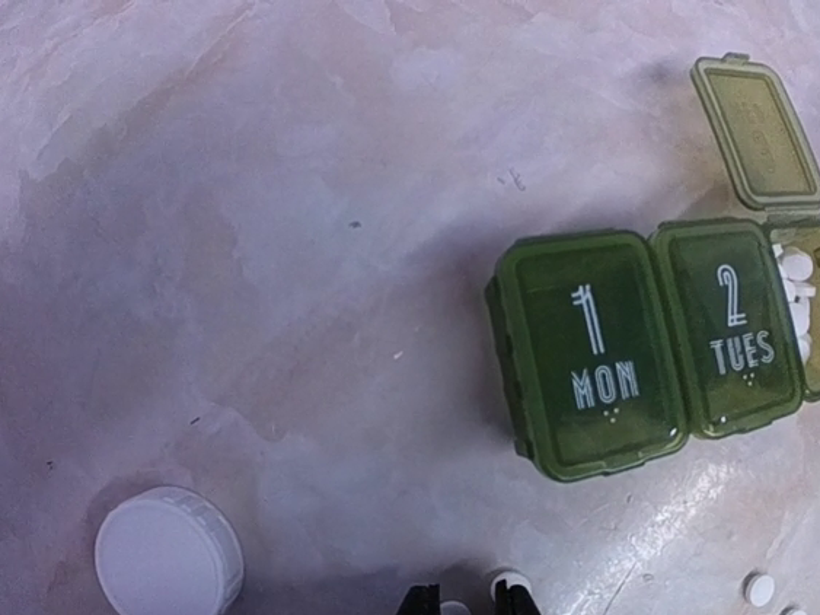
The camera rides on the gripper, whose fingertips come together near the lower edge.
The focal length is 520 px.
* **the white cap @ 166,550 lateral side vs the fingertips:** left
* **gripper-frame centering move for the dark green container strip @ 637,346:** 0.03 m to the right, then 0.05 m up
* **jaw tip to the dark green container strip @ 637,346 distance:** 0.06 m
